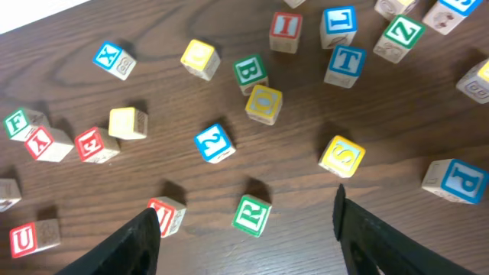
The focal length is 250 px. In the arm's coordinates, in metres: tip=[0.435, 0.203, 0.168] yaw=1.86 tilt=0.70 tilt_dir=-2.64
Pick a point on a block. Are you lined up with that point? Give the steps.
Block: at (455, 180)
Going straight down, the gripper lands at: (269, 211)
Gap right in the image ≈ 0.159 m
Gap up in the image ≈ 0.027 m
Image right, in the arm's axes = (cos(yaw), sin(yaw)) = (cos(1.86), sin(1.86)) = (-0.285, 0.958)
Image up, in the arm's axes = (-sin(yaw), cos(yaw)) = (-0.958, -0.285)
Move = gap right × image right + gap up × image up = 0.159 × (-0.285, 0.958) + 0.027 × (-0.958, -0.285) = (-0.071, 0.145) m
New position = tip + move = (0.435, 0.203) + (-0.071, 0.145) = (0.364, 0.348) m
Distance to move = √((-0.071)² + 0.145²) = 0.161 m
Lined up (within 0.02 m)? 0.161 ≥ 0.02, so no
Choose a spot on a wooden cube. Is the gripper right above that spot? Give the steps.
Wooden cube: at (34, 237)
Going straight down, the gripper lands at: (269, 211)
Gap right in the image ≈ -0.251 m
Gap up in the image ≈ -0.030 m
Image right, in the arm's axes = (cos(yaw), sin(yaw)) = (cos(1.86), sin(1.86)) = (-0.285, 0.958)
Image up, in the arm's axes = (-sin(yaw), cos(yaw)) = (-0.958, -0.285)
Move = gap right × image right + gap up × image up = -0.251 × (-0.285, 0.958) + (-0.030) × (-0.958, -0.285) = (0.100, -0.232) m
New position = tip + move = (0.435, 0.203) + (0.100, -0.232) = (0.535, -0.029) m
Distance to move = √(0.100² + (-0.232)²) = 0.253 m
Lined up (within 0.02 m)? 0.253 ≥ 0.02, so no
